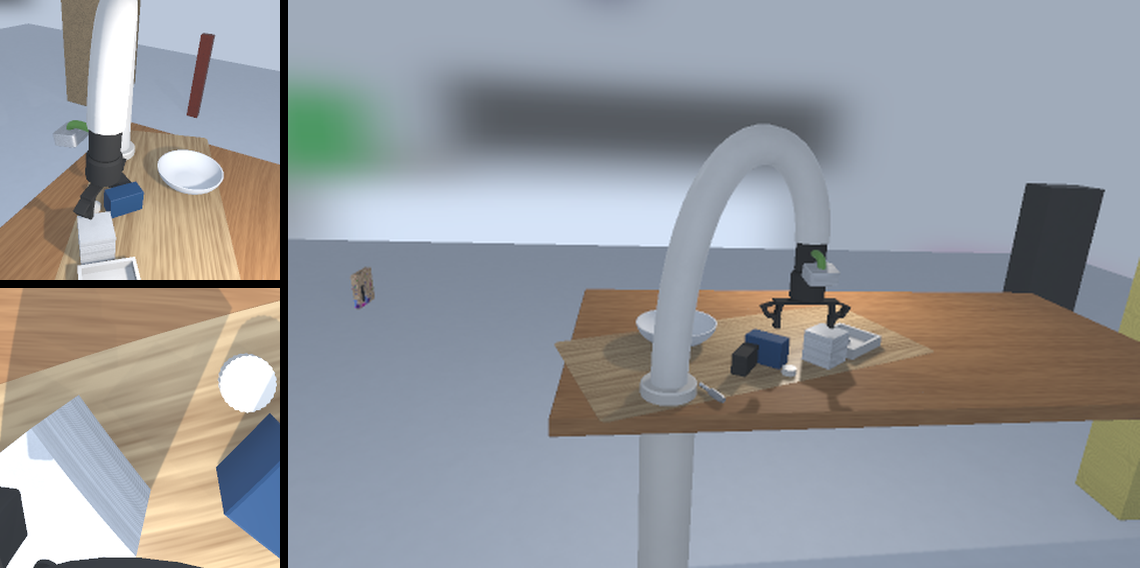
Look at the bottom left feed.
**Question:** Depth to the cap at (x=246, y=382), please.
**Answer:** 16.0 cm

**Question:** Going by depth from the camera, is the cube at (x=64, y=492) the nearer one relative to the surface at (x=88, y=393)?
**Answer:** yes

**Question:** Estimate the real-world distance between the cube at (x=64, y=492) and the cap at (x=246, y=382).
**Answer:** 8.8 cm

